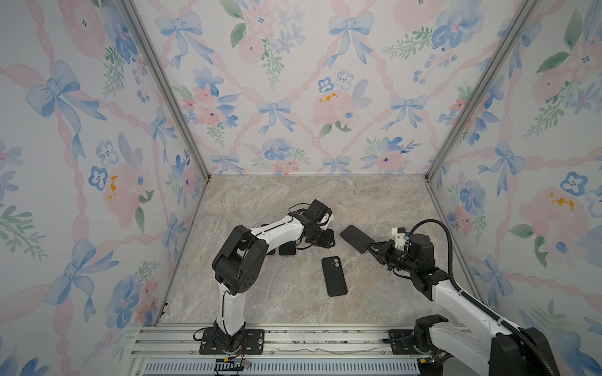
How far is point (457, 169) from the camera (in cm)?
105.7
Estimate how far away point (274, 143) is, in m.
1.12
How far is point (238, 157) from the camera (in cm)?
118.7
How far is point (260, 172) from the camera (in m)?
1.26
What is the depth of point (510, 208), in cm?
78.1
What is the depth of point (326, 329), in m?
0.79
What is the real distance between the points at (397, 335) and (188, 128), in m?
1.15
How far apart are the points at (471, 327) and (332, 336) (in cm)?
41.9
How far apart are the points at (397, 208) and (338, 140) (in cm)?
42.7
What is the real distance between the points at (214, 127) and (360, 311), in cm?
96.2
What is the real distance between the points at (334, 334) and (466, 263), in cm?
63.9
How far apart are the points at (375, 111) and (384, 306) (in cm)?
77.8
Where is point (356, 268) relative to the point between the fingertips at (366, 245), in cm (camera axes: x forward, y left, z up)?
7.7, 2.0, -10.5
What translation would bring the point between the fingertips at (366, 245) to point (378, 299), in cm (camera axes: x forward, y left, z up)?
0.5, -4.5, -19.8
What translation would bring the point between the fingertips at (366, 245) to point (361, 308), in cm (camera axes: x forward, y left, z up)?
-1.9, 2.4, -21.9
